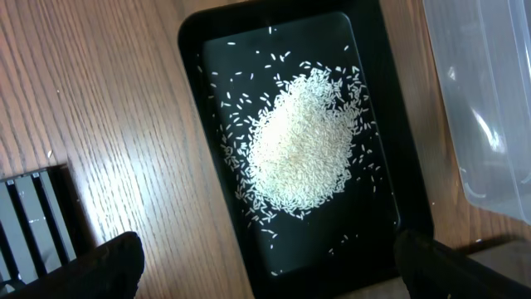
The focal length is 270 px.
Prompt: Work out where to send the fingers, relative to themselves, to reach the black tray near x=316, y=26. Answer in inches.
Response: right 2.0, up 2.6, forward 9.2

